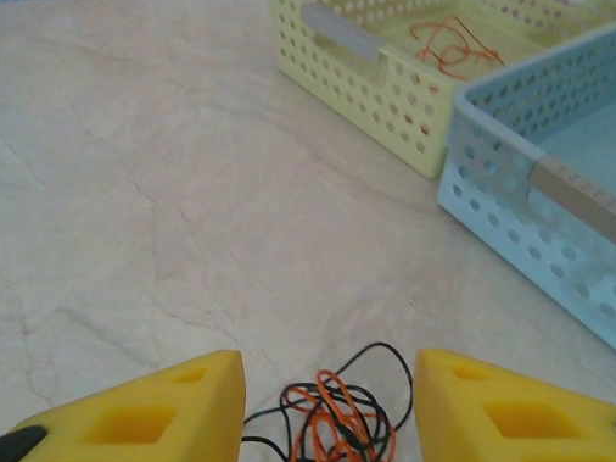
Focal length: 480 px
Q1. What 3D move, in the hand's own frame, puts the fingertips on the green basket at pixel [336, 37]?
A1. Go 7 mm right, 24 mm up and 273 mm forward.

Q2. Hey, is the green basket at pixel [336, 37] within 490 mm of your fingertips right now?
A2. Yes

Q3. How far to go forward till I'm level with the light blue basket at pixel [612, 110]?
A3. 342 mm.

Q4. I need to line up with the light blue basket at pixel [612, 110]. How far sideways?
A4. 254 mm right, roughly.

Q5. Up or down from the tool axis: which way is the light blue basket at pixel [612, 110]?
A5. The gripper should go down.

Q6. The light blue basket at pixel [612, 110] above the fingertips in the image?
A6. Yes.

